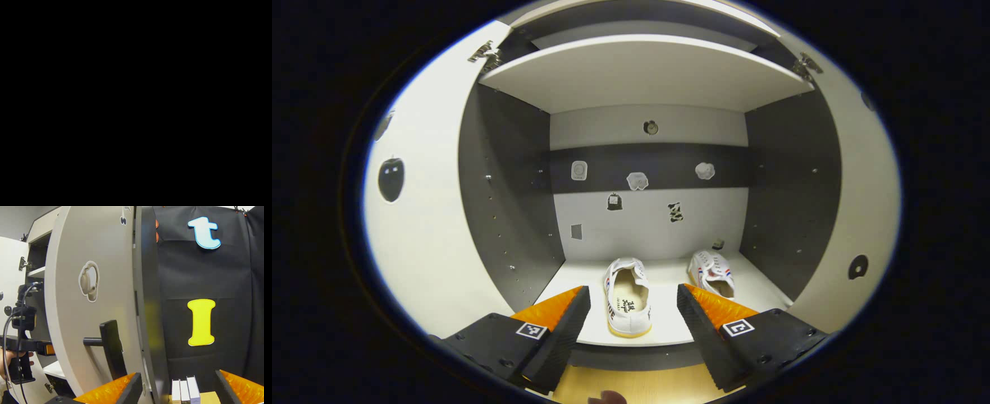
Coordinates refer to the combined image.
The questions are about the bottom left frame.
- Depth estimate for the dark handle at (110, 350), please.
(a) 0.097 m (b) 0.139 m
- b
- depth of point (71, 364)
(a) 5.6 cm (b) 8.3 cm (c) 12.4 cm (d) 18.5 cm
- c
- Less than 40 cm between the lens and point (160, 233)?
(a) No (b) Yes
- a
